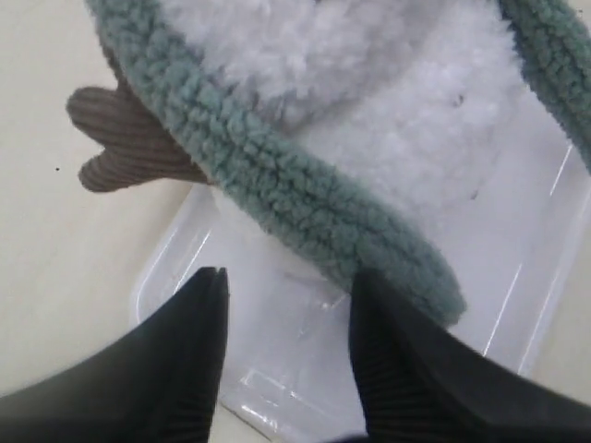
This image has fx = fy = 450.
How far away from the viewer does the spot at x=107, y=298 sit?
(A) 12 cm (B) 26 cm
(B)
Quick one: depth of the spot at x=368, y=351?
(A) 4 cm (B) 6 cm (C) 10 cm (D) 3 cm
(C)
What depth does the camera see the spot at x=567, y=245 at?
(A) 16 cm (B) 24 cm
(B)
